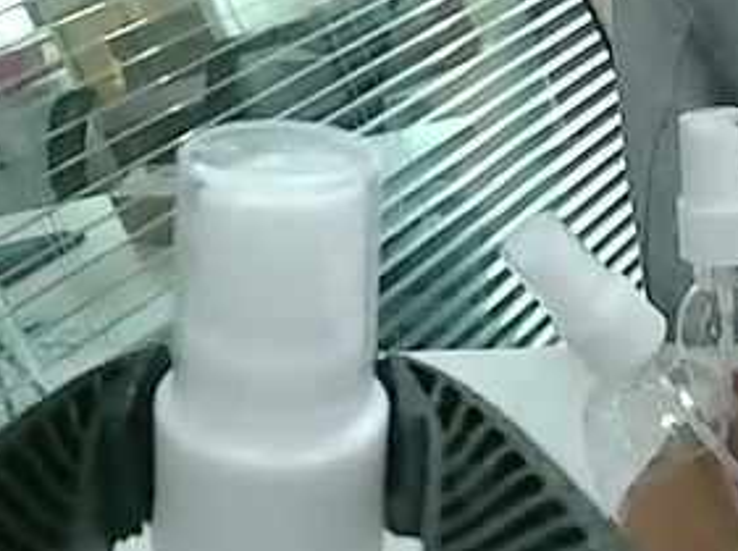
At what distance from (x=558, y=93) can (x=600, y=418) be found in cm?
89.1

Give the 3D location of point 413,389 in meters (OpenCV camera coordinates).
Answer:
(0.005, 0.012, 0.127)

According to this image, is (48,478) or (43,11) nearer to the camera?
(48,478)

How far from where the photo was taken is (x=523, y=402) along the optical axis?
54.6cm

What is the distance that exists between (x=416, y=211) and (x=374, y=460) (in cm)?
92.5

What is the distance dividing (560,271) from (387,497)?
174 mm

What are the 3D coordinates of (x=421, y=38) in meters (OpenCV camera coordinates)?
(0.048, -0.215, 1.063)

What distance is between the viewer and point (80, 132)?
33.06 inches

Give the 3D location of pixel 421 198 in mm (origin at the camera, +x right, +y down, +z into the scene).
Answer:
(47, -69, 1049)

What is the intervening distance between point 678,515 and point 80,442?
0.781ft

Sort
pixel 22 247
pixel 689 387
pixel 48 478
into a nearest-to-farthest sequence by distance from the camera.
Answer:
pixel 48 478 → pixel 689 387 → pixel 22 247

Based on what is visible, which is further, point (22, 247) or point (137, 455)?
point (22, 247)

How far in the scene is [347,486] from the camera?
0.120 meters

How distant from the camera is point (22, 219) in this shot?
0.812 metres

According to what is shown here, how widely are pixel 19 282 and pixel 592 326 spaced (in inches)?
23.47

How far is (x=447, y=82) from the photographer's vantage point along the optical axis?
1081 millimetres

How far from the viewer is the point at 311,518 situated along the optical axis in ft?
0.391

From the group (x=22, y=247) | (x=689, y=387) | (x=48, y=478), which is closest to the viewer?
(x=48, y=478)

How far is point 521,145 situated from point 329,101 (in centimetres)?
22.3

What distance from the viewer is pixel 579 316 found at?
295mm

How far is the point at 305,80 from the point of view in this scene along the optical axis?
979 millimetres

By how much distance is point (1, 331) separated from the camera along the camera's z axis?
2.631ft

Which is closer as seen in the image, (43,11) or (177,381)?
(177,381)
